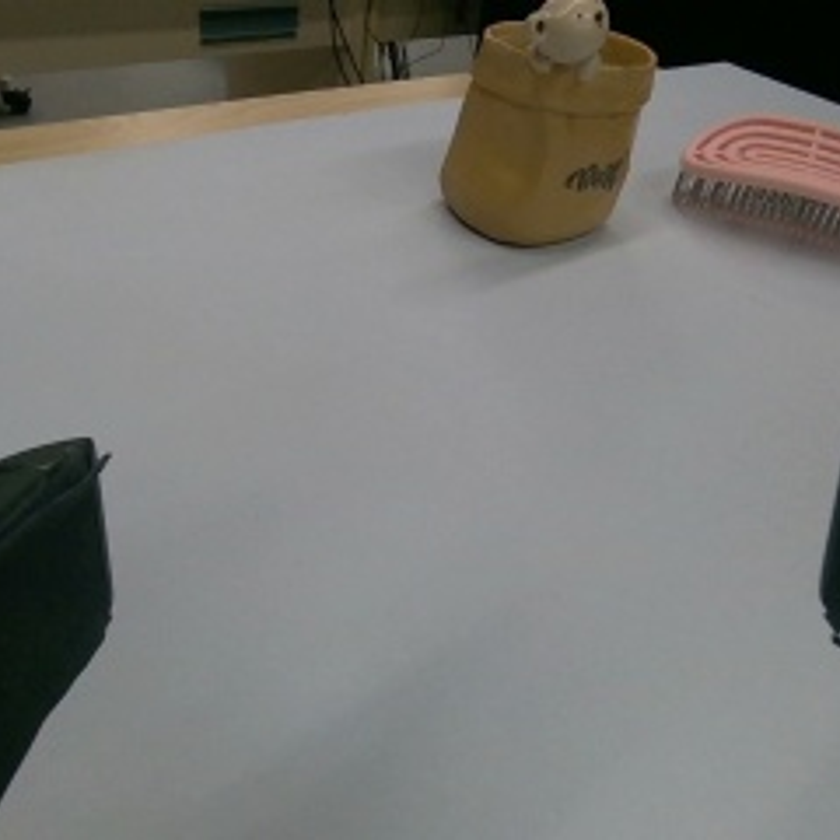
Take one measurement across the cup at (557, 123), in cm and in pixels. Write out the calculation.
Actual size ~ 7.4 cm
Edge pixels: (466, 97), (630, 145)
Size in pixels = sqrt((630 - 466)**2 + (145 - 97)**2) = 171 px
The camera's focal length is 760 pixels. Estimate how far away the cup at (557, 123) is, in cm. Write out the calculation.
Distance from the camera = focal length * actual size / size in pixels = 760 * 7.4 / 171 = 32.9 cm
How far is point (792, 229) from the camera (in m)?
0.393
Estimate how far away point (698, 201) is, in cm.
40.3
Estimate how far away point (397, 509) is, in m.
0.211
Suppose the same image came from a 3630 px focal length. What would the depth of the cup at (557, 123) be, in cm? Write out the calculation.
Distance from the camera = focal length * actual size / size in pixels = 3630 * 7.4 / 171 = 157.1 cm
